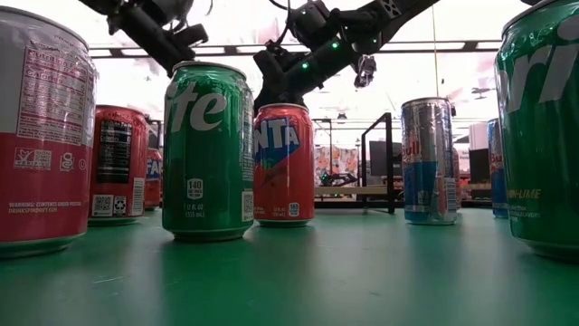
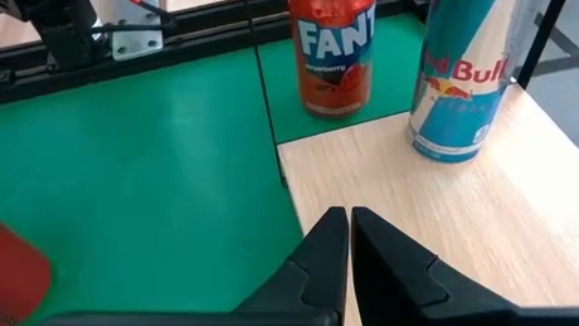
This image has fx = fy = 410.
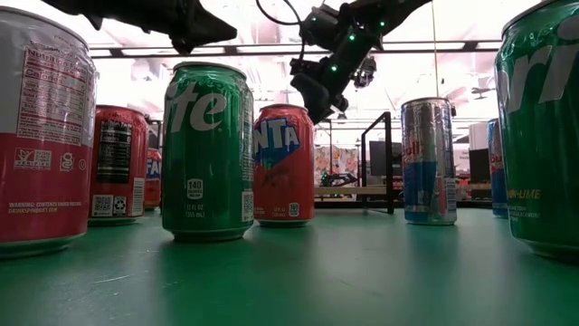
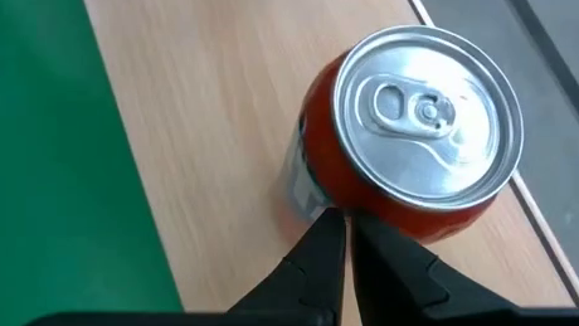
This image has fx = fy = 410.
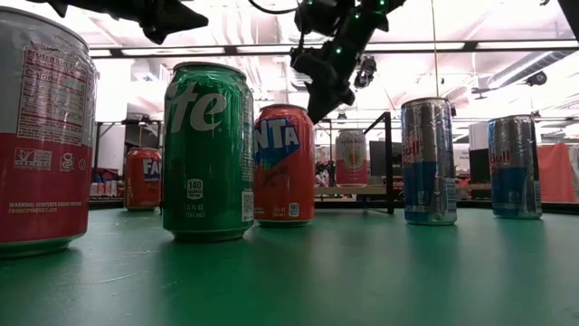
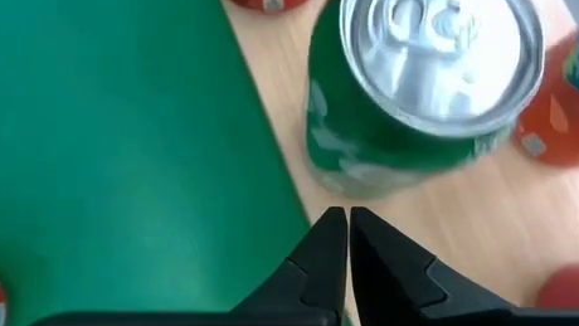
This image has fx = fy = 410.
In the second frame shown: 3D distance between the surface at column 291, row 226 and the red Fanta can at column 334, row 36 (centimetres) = 14.2
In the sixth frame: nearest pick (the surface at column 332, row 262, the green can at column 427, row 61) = surface at column 332, row 262
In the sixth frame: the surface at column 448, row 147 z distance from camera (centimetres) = 9.7
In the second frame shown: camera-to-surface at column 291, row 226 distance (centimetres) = 30.5
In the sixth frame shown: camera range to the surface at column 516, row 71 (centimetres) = 9.9
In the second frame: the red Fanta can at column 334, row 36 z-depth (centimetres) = 29.7
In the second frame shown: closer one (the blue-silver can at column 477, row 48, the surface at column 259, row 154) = blue-silver can at column 477, row 48
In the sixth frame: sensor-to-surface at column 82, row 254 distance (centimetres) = 24.8
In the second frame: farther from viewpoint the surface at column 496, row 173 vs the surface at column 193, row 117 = surface at column 193, row 117
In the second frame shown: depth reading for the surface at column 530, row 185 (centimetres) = 25.1
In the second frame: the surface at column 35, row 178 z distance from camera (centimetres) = 36.3
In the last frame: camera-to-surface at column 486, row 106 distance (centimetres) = 9.7
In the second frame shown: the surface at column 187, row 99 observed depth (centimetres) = 40.4
